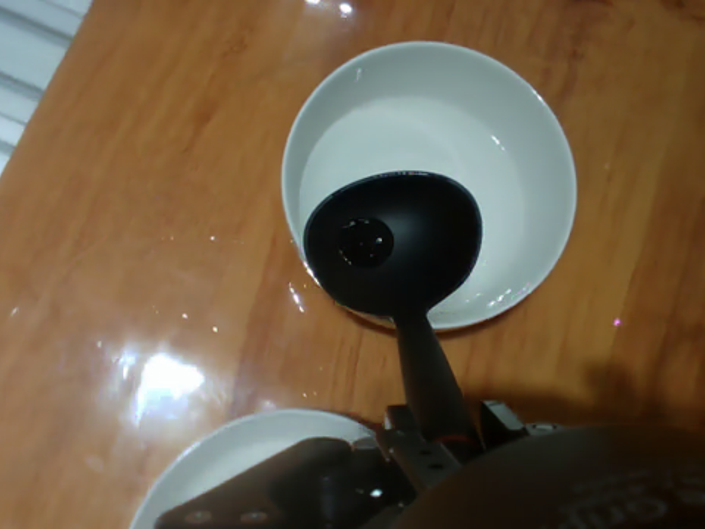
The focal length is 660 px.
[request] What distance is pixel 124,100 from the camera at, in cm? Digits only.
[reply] 47.2
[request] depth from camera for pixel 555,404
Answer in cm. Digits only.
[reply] 46.6
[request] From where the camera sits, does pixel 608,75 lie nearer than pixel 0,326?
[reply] No.
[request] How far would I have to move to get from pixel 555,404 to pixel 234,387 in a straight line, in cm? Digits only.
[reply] 22.2
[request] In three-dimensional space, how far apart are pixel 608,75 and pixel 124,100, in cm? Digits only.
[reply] 36.8
